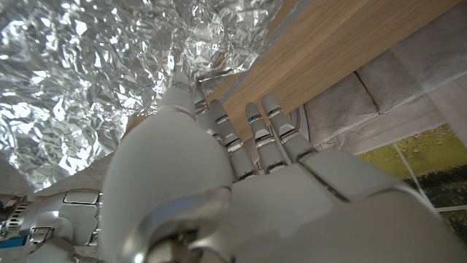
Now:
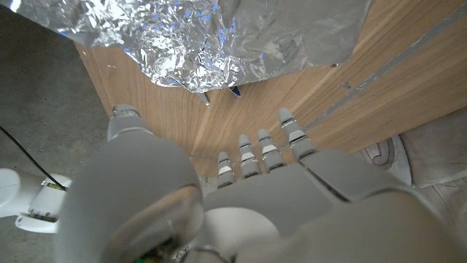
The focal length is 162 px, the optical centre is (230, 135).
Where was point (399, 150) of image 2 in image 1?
[303, 118]
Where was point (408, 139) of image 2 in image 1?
[308, 109]
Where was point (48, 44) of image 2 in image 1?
out of view
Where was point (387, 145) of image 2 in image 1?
[296, 115]
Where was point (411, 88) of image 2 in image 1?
[301, 59]
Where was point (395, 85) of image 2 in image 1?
[289, 54]
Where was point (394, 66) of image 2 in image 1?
[283, 34]
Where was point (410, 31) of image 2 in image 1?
out of view
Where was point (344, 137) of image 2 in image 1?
[262, 107]
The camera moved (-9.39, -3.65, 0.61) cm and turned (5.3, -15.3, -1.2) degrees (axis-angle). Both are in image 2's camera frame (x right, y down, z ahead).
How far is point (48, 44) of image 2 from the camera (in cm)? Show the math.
Match in image 1: out of view, so can't triangulate
Depth by eye ≈ 81.7 cm
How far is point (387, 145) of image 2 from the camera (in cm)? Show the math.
Match in image 1: (296, 115)
Lens distortion: small
Corrected for the turn = (296, 115) rotated by (-5.3, 15.3, 1.2) degrees = (354, 130)
Parallax in x = 354 - 387 = -33 px
Pixels from centre = 354 - 230 = 124 px
Depth = (focal length * move right - pixels from centre * move ahead) / parallax = (162 * (-9.39) - 124 * 0.61) / (-33) = (-1521.18 - 75.64) / (-33) = -1596.82 / (-33) = 48.4 cm
